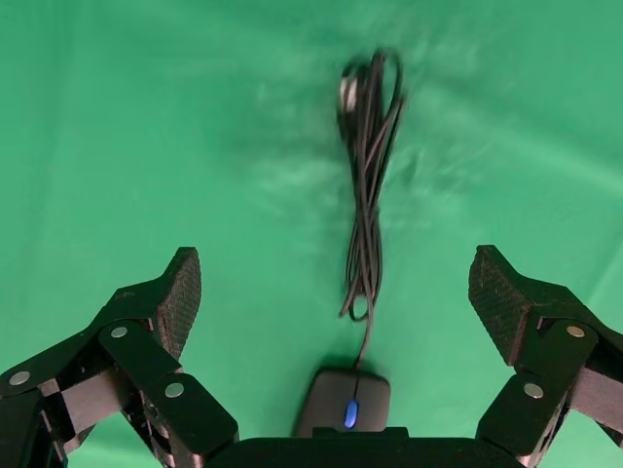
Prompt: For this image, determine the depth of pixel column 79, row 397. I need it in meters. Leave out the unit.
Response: 0.090

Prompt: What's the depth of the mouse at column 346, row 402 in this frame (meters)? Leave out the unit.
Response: 0.265

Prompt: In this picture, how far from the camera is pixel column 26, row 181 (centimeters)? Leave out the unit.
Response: 21.3

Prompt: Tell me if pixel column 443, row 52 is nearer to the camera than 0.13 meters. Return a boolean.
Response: False

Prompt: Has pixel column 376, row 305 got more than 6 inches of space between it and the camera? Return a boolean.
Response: True

